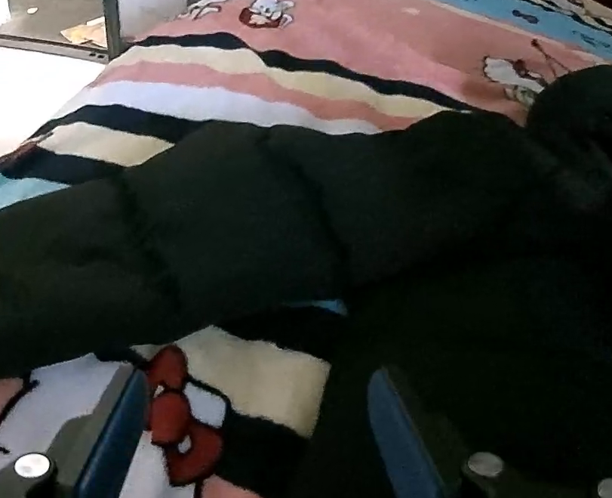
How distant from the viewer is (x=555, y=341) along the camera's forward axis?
27.5 centimetres

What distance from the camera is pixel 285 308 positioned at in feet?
0.94

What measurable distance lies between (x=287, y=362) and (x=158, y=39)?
466 mm

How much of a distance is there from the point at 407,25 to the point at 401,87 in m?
0.26

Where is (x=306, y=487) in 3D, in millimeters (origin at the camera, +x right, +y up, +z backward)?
(2, -112, -199)

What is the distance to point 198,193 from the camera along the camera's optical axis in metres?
0.28

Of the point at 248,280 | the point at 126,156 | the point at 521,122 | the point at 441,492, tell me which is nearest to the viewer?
the point at 441,492

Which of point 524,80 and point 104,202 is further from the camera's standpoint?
point 524,80

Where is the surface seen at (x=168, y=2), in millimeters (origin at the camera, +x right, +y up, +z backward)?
(-384, 720, -1174)

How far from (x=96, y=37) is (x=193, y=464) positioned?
5.806ft

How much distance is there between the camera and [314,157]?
29.6 centimetres

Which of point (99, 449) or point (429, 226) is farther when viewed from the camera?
point (429, 226)

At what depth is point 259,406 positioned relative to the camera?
239 millimetres

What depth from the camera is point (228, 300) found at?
0.841 feet

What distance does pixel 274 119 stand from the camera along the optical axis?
426 millimetres

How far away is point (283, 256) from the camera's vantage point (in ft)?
0.88

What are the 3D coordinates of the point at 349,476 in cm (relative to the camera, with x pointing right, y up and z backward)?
(2.2, -10.4, -19.6)

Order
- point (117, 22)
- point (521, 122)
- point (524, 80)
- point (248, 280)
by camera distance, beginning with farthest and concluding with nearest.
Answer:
point (117, 22), point (524, 80), point (521, 122), point (248, 280)

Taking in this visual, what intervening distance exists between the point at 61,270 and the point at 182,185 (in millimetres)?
97

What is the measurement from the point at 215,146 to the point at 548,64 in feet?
2.42

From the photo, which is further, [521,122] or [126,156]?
[521,122]

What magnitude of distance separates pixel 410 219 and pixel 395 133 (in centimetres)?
9.4

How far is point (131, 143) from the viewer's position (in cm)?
39.5
